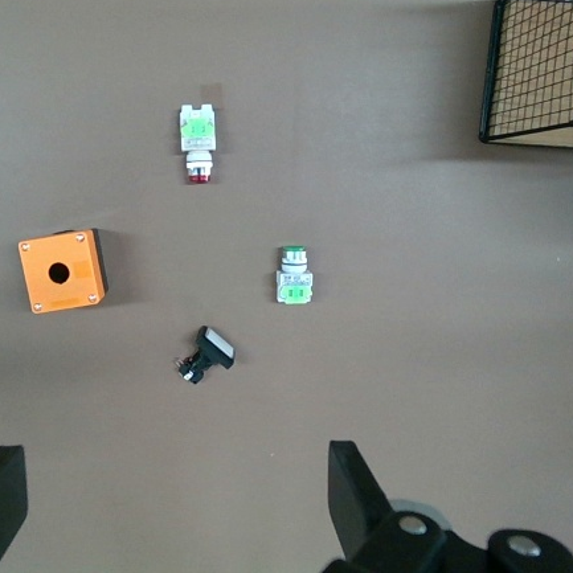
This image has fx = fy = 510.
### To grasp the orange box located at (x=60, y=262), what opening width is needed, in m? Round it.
0.08 m

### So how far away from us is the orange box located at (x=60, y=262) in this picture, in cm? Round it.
53 cm

